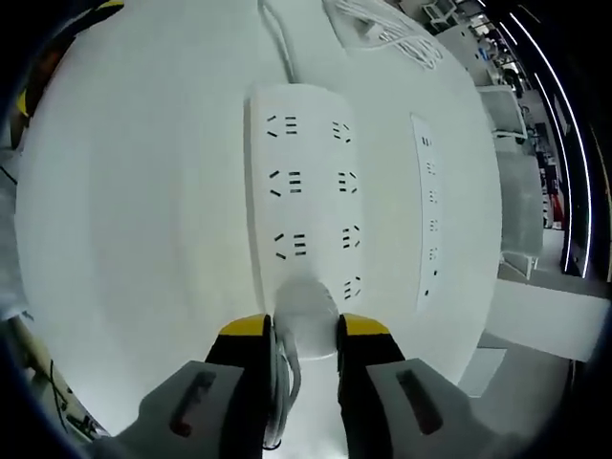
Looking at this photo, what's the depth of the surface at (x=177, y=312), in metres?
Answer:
0.140
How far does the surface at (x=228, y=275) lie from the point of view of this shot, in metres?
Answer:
0.157
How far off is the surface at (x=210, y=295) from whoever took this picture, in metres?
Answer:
0.152
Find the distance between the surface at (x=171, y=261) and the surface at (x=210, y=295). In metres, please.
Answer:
0.044
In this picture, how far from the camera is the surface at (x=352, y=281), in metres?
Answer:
0.173
